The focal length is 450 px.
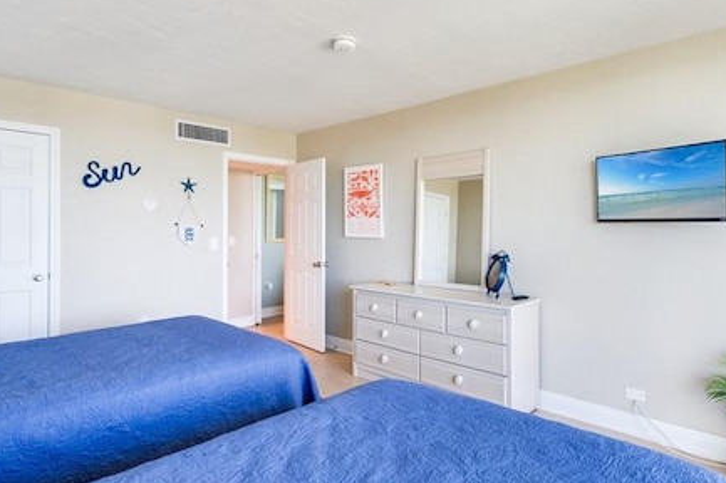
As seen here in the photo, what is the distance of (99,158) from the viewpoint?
13.0ft

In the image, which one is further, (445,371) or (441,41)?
(445,371)

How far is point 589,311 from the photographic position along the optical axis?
2.98 metres

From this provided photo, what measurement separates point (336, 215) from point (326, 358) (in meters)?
1.48

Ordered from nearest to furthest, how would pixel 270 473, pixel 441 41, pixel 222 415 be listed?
pixel 270 473 → pixel 222 415 → pixel 441 41

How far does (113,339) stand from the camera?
2.58m

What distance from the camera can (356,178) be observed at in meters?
4.60

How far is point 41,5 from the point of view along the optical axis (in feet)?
7.69

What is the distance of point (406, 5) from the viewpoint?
2.22 meters

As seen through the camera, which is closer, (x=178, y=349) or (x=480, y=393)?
(x=178, y=349)

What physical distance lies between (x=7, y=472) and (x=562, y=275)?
3026 millimetres

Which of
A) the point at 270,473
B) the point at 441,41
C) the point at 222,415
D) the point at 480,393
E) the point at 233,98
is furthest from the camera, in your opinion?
the point at 233,98

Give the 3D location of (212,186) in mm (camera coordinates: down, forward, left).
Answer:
(-553, 4643, 1485)

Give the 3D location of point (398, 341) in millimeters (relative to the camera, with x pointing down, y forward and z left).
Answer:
(800, 3693, -299)

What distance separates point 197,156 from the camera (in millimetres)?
4523

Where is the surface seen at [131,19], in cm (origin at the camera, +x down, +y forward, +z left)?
(-118, 246, 122)

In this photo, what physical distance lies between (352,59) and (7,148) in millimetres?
2669

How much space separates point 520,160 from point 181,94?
9.13 feet

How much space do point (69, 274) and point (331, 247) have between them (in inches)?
91.1

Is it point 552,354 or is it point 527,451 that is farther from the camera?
point 552,354

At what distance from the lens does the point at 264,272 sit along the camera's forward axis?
6.65 metres

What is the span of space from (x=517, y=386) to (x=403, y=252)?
1.63 metres

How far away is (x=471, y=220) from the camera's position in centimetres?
367
